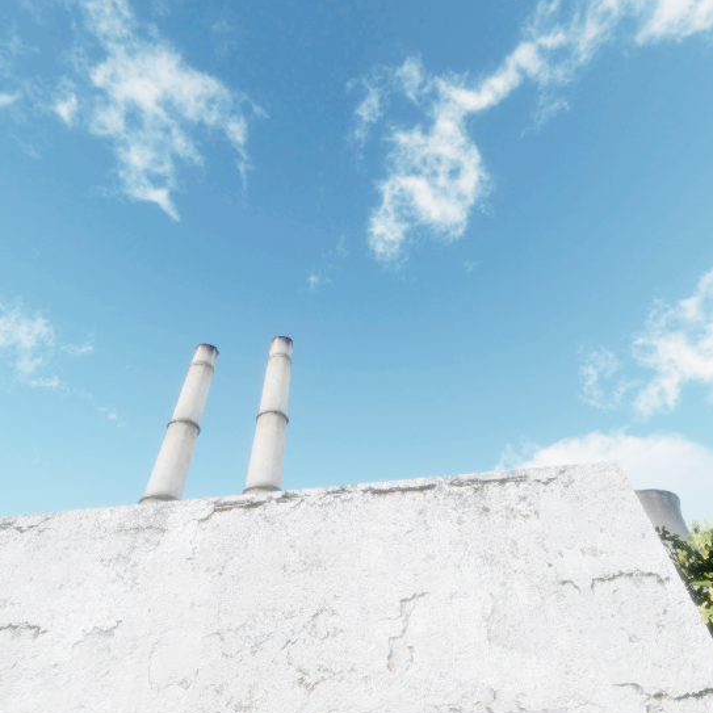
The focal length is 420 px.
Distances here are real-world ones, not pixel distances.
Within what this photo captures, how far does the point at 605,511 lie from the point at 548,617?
1728 millimetres

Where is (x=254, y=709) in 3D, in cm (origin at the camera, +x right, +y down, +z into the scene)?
(-114, 401, 477)

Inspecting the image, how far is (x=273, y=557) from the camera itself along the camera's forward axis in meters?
5.91

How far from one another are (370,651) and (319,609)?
0.79m

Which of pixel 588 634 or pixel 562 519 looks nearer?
pixel 588 634

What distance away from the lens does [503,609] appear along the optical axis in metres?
5.14

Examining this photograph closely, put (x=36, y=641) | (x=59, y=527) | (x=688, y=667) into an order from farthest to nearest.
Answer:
1. (x=59, y=527)
2. (x=36, y=641)
3. (x=688, y=667)

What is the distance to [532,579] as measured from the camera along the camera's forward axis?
17.5ft

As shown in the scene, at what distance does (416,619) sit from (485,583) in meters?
0.98

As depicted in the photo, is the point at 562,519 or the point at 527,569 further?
the point at 562,519

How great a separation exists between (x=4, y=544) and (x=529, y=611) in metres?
7.58

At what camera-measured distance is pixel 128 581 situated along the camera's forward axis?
5.92m

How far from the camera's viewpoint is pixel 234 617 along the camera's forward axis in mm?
5437

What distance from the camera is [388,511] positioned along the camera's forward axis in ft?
20.3

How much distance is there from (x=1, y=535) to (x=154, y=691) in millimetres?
3667

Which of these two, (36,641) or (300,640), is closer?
(300,640)

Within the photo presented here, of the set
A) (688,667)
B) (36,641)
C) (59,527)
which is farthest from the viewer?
(59,527)

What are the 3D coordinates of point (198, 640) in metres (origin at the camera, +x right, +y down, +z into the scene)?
(-1.96, 3.59, 5.31)

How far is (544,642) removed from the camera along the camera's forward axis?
16.0ft

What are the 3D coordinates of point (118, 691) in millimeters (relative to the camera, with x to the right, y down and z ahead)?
(-2794, 3988, 5039)

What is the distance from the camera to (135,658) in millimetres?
5255

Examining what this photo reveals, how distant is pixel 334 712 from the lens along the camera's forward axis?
4661mm

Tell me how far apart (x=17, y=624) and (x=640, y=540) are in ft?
27.4
